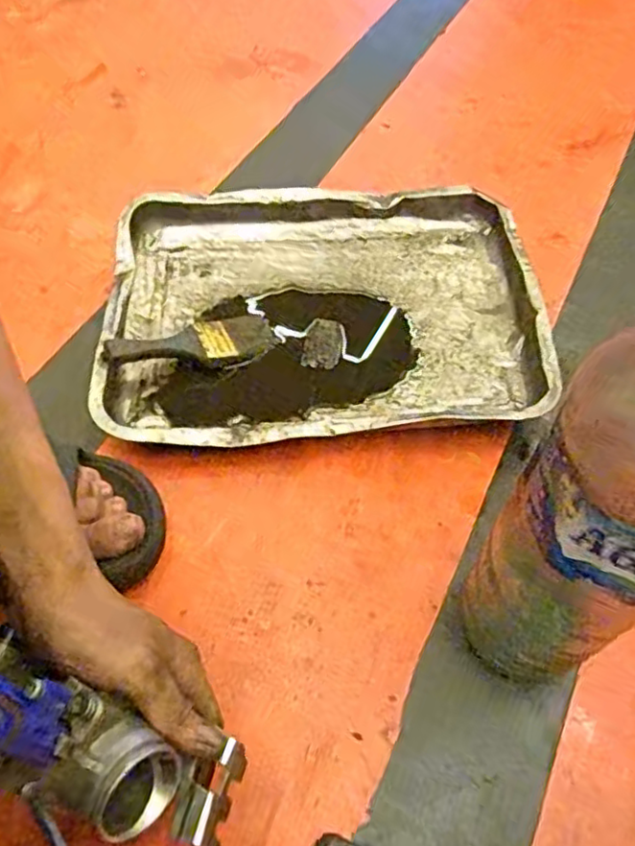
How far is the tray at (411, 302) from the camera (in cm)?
61.0
